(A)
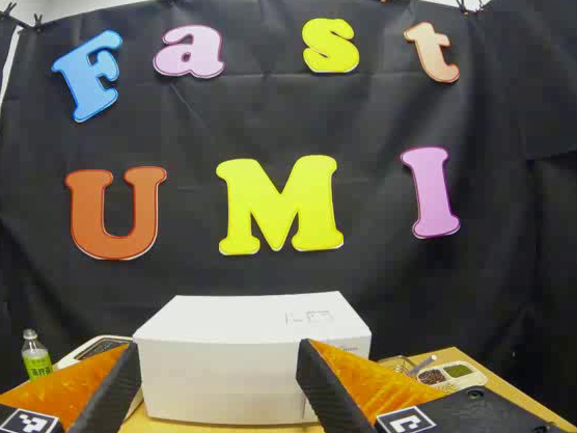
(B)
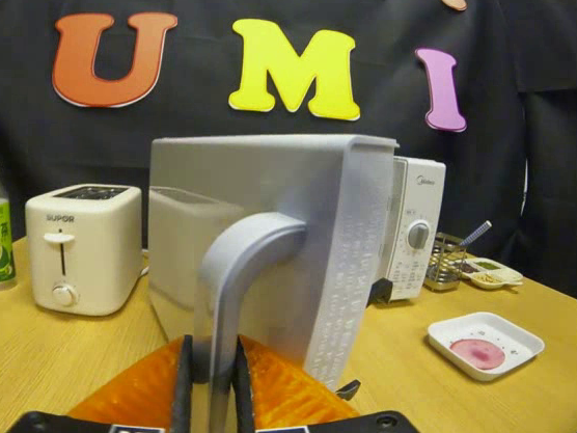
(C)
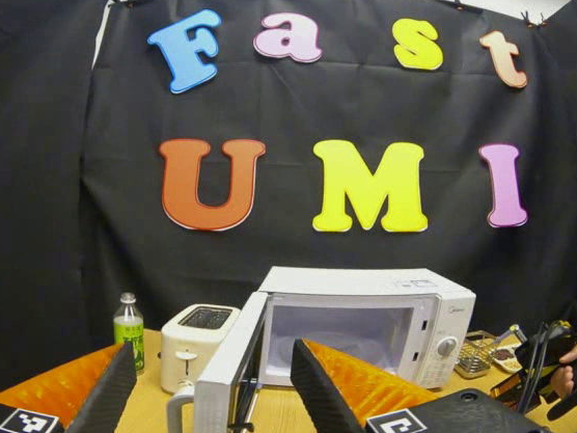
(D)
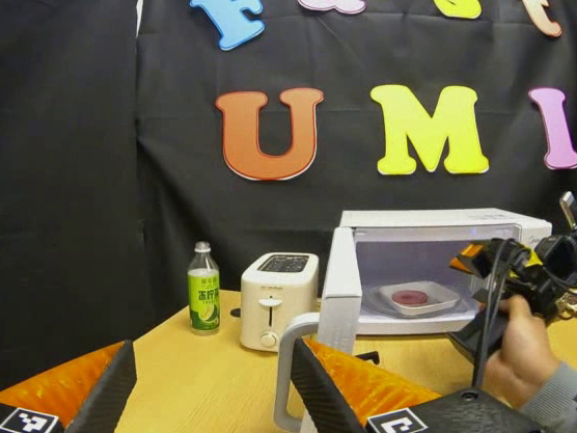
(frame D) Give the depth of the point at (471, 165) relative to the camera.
80.6 cm
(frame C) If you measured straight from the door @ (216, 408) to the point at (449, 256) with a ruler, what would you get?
83.0 cm
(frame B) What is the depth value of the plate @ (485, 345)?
35.3 cm
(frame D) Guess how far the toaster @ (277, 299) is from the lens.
50.5 cm
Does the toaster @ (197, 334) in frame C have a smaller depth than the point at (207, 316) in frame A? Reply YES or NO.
YES
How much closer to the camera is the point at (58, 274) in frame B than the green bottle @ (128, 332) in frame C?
21.6 cm
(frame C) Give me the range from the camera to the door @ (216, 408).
21.7 cm
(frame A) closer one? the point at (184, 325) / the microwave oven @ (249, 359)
The microwave oven @ (249, 359)
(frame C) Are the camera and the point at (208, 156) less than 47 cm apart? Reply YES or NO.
NO
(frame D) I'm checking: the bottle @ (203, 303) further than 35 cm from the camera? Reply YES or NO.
YES
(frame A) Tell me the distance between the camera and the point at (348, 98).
88.8 cm
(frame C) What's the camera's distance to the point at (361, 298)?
52.0 cm
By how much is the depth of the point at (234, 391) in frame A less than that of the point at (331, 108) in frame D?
38.2 cm
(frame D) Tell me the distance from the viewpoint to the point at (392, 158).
83.8 cm
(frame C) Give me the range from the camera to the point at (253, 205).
87.8 cm
